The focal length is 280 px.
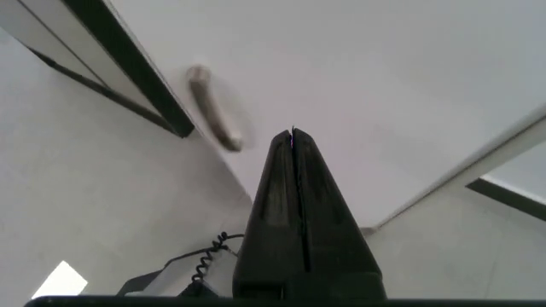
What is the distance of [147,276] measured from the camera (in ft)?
2.918

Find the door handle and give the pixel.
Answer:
(212, 107)

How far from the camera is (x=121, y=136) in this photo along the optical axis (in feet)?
3.693

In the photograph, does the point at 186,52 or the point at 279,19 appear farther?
the point at 186,52

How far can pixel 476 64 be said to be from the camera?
8.16 inches

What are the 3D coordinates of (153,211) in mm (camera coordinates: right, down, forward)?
(-412, 216, 979)

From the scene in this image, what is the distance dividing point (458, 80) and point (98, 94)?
1372 millimetres

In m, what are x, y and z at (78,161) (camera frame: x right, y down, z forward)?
(-0.761, 0.049, 1.105)

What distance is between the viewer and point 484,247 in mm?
800

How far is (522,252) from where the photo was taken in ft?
2.561

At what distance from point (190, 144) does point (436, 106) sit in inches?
36.69

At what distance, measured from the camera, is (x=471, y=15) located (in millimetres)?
185

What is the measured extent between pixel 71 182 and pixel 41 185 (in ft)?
0.410

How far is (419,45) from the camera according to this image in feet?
0.724

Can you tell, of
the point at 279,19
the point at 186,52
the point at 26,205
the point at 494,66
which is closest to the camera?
the point at 494,66

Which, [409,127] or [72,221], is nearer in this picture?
[409,127]

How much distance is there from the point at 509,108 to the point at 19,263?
4.460ft

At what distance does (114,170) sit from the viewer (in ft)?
3.497
